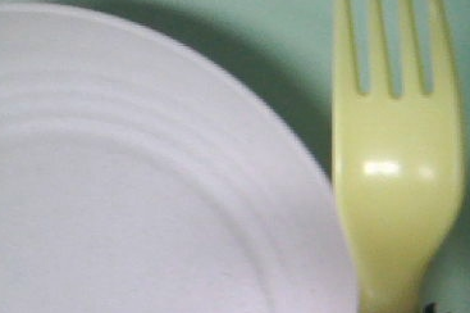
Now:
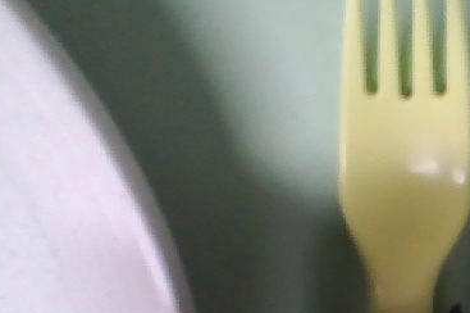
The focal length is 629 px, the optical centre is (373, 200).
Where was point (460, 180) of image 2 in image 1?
moved
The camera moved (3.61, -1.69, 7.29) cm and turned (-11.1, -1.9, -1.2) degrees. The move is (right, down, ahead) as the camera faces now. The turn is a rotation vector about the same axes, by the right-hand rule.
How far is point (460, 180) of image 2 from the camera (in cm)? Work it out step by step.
In image 1: it moved, so can't triangulate
Estimated depth ≈ 11.7 cm
